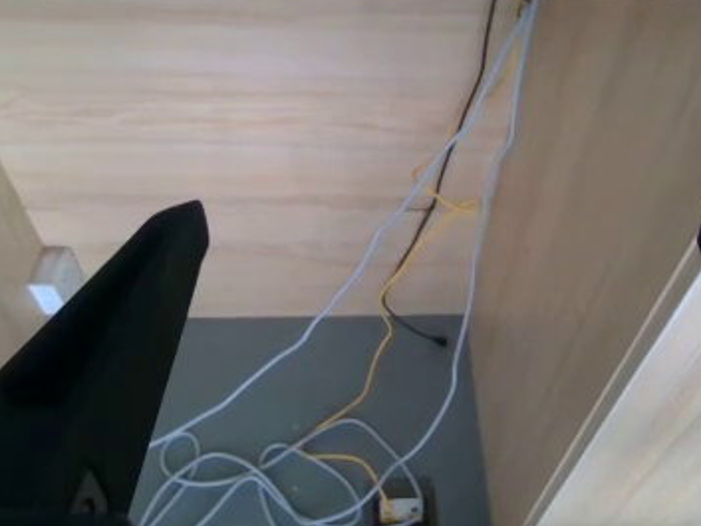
Operator: Depth estimate for point (483,491), please. (in inches) Tell me briefly.
Robot: Estimated at 46.7 inches.
Operator: Can you tell me which is farther away, point (668,126) or point (279,42)? Answer in a sentence.
Robot: Point (279,42) is further.
Operator: From the camera's point of view, is point (582,128) or point (406,169) farther away? Answer in a sentence.
Robot: Point (406,169) is deeper.
Operator: Does the camera see point (559,74) from a shorter distance than point (237,171)?
Robot: yes
Operator: Tell me how far it is between point (559,74) and point (582,128). (in inches) Tell me briefly.
Robot: Around 4.1 inches.
Operator: Taking depth into account, what's the distance between point (668,126) and point (279,42)? (in inches) Tell me briefly.
Robot: Roughly 23.2 inches in a straight line.
